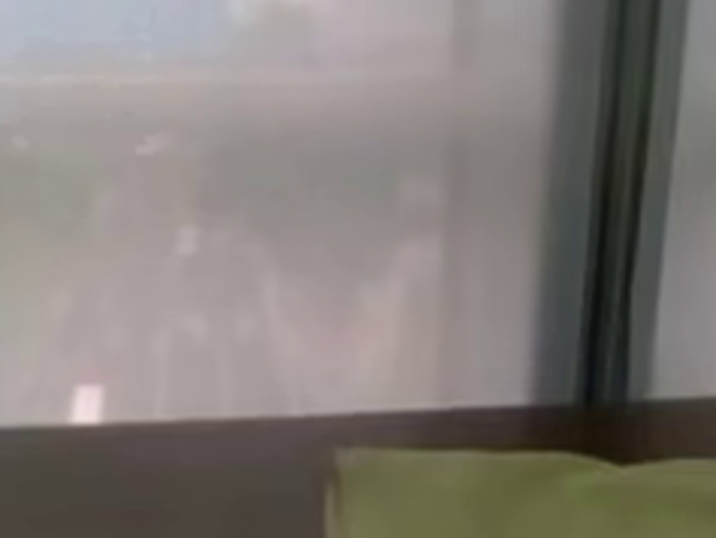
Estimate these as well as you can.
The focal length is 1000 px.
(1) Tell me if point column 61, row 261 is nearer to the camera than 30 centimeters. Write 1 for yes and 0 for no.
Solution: 0
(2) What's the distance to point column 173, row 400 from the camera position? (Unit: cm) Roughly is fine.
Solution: 71
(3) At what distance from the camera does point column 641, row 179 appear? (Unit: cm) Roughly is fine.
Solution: 71
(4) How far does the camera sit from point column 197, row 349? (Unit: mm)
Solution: 705
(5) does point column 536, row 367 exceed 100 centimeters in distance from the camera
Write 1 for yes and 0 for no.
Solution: 0
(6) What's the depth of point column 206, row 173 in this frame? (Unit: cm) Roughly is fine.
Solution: 68
